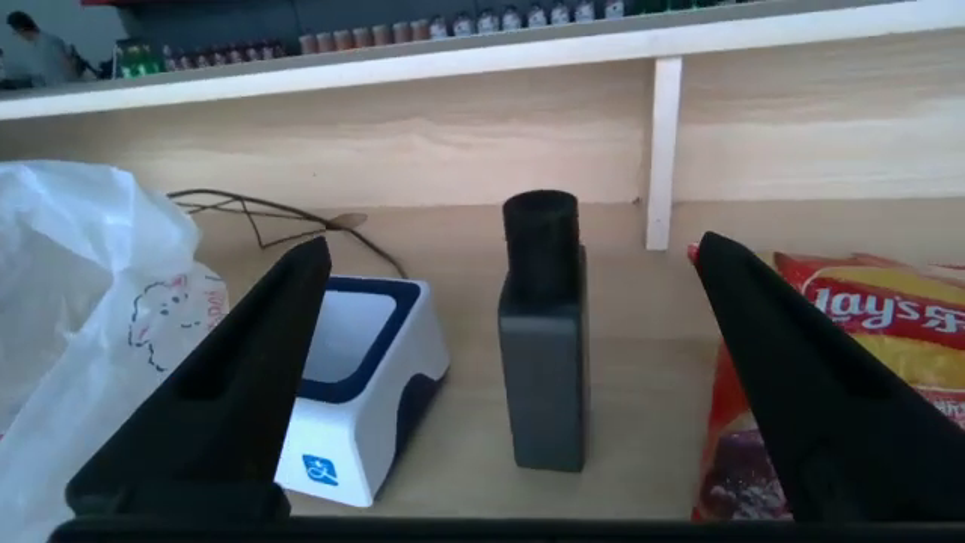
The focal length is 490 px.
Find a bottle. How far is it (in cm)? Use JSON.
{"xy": [545, 355], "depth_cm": 21.8}
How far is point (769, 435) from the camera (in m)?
0.093
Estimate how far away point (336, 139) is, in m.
0.556
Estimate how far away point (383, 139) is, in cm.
54.5
